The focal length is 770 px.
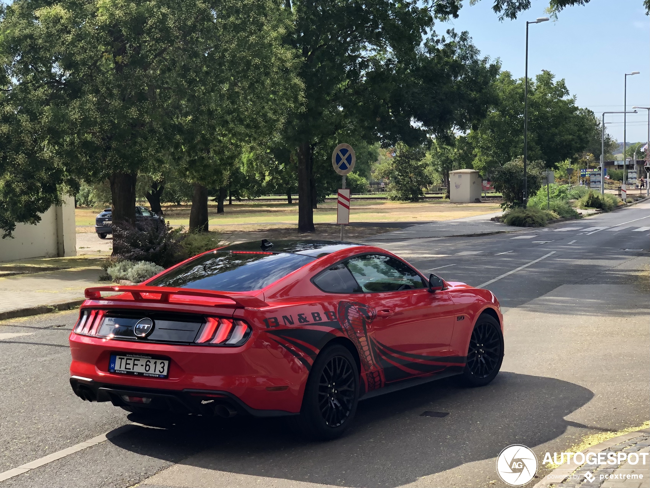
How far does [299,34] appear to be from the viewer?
3189cm

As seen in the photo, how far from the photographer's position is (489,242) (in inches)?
1137

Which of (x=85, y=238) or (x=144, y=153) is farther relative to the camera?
(x=85, y=238)

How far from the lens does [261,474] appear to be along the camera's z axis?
4.82 metres

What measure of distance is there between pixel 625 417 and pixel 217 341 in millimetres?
3360

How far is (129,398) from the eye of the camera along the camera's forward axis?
5242 mm

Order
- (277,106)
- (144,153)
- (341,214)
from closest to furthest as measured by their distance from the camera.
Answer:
(341,214), (144,153), (277,106)

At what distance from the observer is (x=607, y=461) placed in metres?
4.72

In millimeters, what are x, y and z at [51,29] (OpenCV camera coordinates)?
(-6776, -5301, 19078)

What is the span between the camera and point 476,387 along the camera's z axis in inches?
285

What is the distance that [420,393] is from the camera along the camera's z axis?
7.06 m

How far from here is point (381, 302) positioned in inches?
241

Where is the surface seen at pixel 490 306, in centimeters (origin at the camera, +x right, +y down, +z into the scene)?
(159, 60, 739)

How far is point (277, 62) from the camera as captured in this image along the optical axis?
25953mm

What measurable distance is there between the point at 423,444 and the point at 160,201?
5520 cm

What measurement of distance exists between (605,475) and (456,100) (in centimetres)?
3102

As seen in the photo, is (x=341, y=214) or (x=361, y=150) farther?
(x=361, y=150)

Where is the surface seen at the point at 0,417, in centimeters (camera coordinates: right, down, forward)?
(-259, 139, 614)

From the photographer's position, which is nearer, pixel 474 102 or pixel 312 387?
pixel 312 387

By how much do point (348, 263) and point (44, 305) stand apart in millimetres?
8256

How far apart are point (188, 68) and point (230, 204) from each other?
5661 centimetres

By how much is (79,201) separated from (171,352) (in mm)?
67230

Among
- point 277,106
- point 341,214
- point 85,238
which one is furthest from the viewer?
point 85,238
